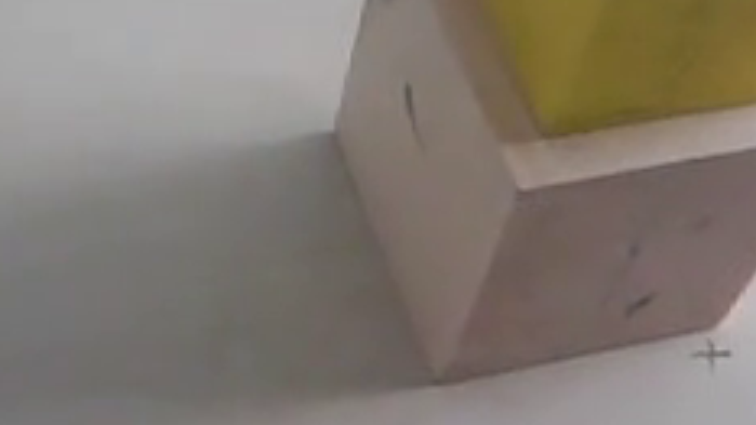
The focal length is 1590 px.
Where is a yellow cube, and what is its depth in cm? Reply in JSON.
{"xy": [647, 1], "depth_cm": 29.4}
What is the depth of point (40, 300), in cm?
37.3
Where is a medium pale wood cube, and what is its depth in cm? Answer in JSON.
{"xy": [533, 248], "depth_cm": 33.5}
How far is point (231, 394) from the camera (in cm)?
36.8
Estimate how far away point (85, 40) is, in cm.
41.9
